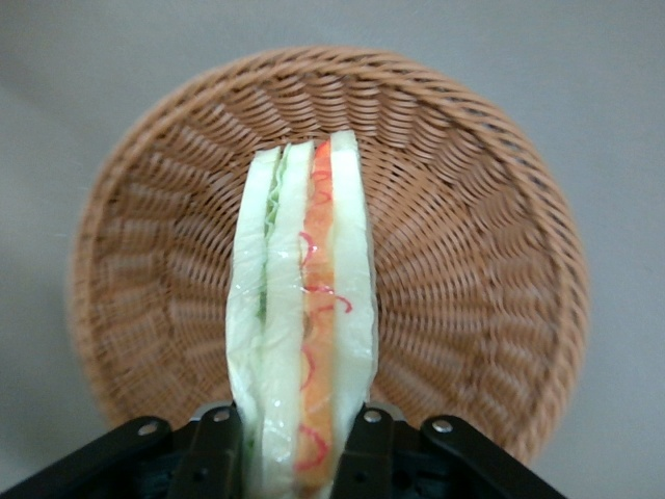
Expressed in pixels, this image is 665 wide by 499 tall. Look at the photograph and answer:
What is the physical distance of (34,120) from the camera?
274 mm

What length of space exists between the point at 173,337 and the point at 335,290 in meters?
0.187

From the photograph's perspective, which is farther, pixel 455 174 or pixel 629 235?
pixel 629 235

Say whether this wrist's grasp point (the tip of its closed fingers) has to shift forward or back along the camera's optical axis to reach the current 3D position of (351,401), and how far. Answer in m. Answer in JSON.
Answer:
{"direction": "back", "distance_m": 0.041}

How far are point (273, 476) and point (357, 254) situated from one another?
7.5 cm

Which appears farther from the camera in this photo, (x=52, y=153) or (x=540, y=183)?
(x=52, y=153)

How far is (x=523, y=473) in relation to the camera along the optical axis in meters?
0.092

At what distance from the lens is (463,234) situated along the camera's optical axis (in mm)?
254

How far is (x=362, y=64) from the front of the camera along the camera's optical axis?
203mm

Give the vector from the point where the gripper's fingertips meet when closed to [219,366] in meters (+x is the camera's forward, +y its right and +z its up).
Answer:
(0.114, -0.068, -0.025)

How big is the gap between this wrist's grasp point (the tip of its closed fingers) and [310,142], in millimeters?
103

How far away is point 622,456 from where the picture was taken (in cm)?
28.8

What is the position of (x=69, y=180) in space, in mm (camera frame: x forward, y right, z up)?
(279, -186, 52)

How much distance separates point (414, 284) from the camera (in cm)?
26.0

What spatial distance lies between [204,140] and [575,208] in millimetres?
239

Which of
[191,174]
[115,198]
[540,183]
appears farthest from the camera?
[191,174]

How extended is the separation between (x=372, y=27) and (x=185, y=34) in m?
0.121

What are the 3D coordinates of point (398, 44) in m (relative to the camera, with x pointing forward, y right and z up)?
(0.254, 0.040, 0.134)

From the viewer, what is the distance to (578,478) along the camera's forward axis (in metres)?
0.292

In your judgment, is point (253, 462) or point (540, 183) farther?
point (540, 183)

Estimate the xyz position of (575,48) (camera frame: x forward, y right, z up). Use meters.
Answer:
(0.249, 0.149, 0.128)

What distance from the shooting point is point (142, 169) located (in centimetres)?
22.8

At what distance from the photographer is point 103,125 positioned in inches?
10.72

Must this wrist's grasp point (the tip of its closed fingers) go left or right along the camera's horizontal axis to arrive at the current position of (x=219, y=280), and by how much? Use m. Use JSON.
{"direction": "left", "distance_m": 0.066}

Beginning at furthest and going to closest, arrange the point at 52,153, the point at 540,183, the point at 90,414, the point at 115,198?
the point at 90,414 > the point at 52,153 > the point at 115,198 > the point at 540,183

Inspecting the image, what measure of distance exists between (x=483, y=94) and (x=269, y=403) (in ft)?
0.756

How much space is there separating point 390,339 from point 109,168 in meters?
0.197
